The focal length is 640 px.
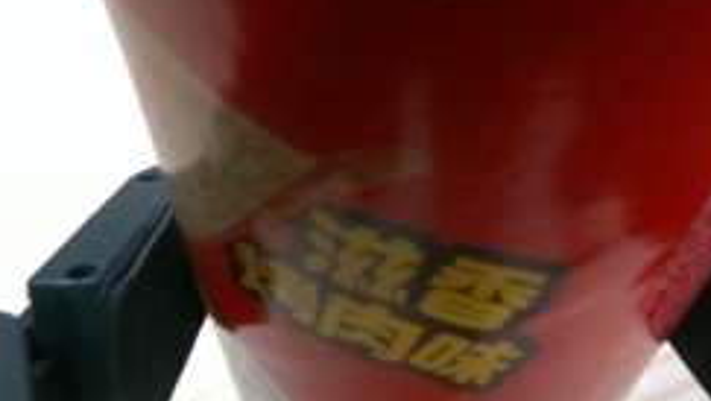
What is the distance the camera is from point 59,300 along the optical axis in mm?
69

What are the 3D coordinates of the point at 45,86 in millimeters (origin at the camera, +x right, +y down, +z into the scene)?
(-112, -42, 229)

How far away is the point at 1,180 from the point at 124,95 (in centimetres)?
4.9

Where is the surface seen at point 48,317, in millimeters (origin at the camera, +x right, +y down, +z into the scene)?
(-33, 12, 70)

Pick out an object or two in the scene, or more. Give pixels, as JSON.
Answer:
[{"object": "red can", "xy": [443, 162]}]

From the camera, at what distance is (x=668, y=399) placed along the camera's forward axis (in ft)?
0.50

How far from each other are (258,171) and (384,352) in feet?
0.07

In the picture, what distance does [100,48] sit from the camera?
0.24 meters

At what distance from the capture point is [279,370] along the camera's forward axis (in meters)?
0.07

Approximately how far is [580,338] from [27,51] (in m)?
0.24

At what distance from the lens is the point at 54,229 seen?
0.19m

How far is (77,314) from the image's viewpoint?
0.227 ft

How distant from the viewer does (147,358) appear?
3.09 inches

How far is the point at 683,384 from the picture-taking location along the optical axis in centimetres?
15.5
